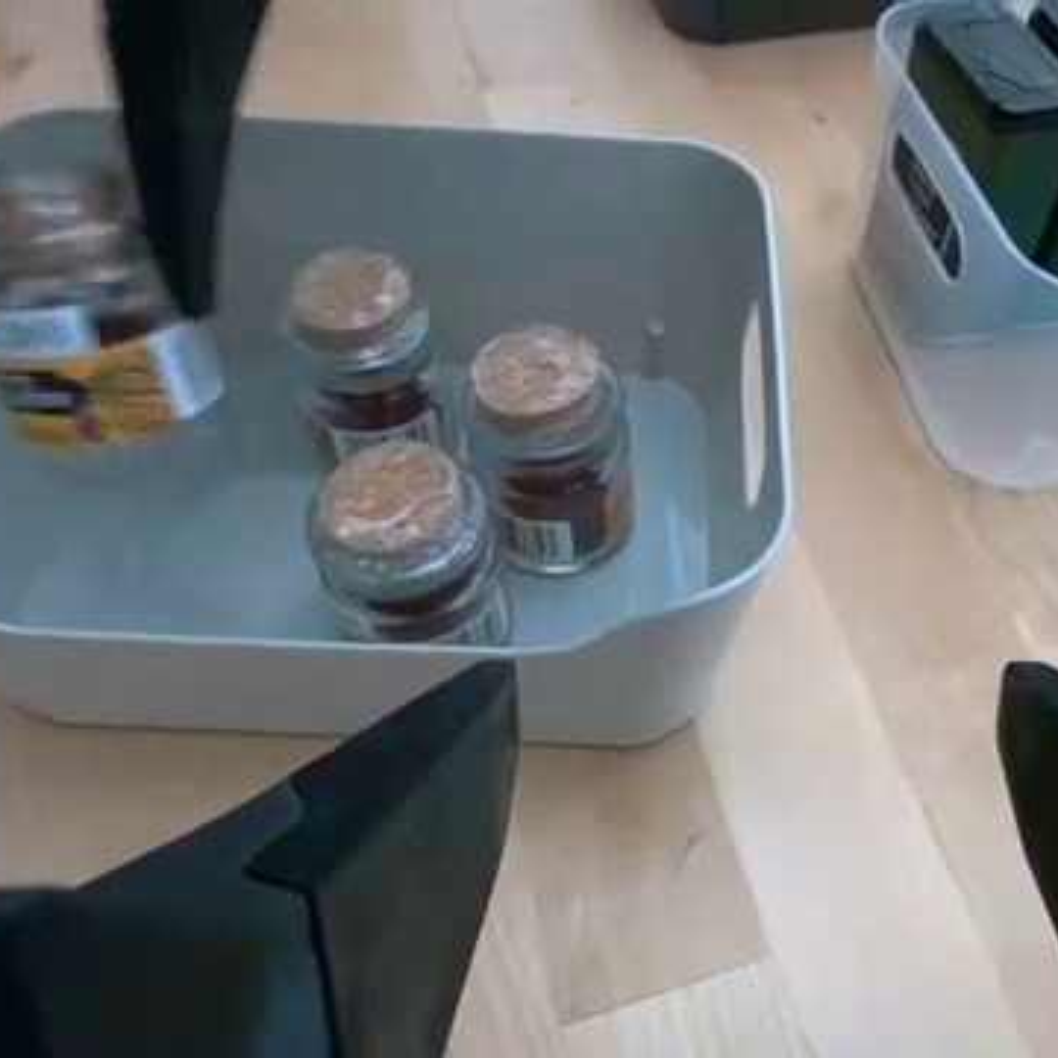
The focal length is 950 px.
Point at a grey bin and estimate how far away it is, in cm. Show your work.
Location: (113, 586)
Edges: (248, 727), (271, 122)
Span in the image = √((271 − 248)² + (727 − 122)²) = 605 px
Actual span ≈ 15.6 cm
Distance from the camera = focal length × actual span ÷ span in the image = 950 × 15.6 ÷ 605 = 24.5 cm
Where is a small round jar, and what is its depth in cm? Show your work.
Location: (401, 539)
Edges: (321, 573), (489, 533)
Span in the image = √((489 − 321)² + (573 − 533)²) = 173 px
Actual span ≈ 3.6 cm
Distance from the camera = focal length × actual span ÷ span in the image = 950 × 3.6 ÷ 173 = 19.8 cm
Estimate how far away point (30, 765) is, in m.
0.223
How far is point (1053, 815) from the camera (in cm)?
9.2
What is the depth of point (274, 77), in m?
0.391
